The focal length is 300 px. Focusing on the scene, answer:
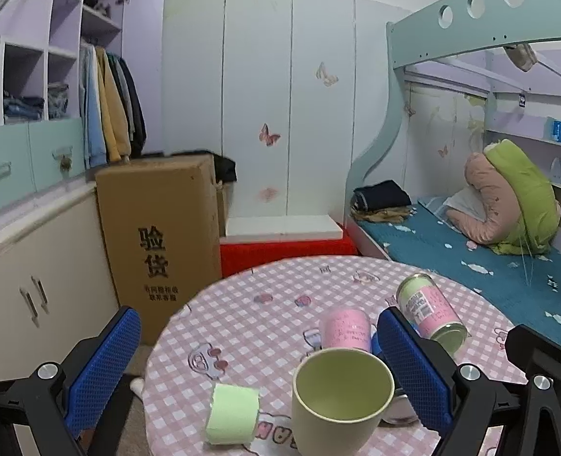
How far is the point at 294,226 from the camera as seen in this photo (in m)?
1.688

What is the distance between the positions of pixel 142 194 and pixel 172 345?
79.2 cm

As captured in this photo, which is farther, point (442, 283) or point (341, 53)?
point (341, 53)

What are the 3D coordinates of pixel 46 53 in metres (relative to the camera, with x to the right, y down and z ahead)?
(-0.832, -0.637, 0.687)

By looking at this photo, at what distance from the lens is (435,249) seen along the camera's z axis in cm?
133.2

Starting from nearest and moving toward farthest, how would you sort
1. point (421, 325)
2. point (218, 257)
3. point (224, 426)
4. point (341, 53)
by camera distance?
1. point (224, 426)
2. point (421, 325)
3. point (218, 257)
4. point (341, 53)

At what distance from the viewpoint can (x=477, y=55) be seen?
1586 mm

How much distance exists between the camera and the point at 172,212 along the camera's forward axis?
1057 mm

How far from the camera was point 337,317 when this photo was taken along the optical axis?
1.172 ft

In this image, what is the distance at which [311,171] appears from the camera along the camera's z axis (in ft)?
5.977

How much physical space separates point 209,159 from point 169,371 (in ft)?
3.456

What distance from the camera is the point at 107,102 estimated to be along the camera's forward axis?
1081mm

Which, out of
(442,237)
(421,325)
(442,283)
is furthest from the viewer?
(442,237)

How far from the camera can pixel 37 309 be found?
2.011 ft

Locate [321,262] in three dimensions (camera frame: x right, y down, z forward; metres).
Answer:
(0.085, 0.071, 0.620)

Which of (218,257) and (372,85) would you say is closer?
(218,257)

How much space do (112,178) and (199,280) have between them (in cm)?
53.8

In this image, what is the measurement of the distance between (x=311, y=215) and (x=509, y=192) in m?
1.230

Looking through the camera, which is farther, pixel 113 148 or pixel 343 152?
pixel 343 152

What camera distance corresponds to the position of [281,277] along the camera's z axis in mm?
561

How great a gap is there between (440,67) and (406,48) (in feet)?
1.353

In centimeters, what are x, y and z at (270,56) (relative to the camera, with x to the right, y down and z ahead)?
(-4.3, -100.2, 153.8)

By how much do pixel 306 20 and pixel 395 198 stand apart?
119.3cm
